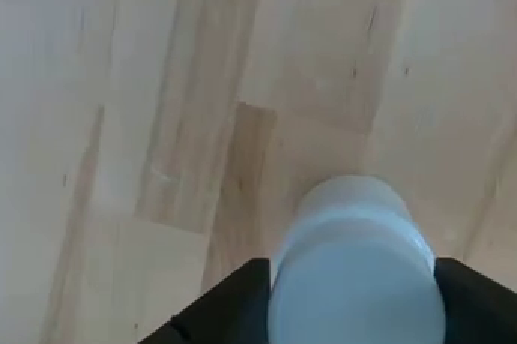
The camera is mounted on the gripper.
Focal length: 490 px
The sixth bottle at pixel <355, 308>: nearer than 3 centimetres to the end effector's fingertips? Yes
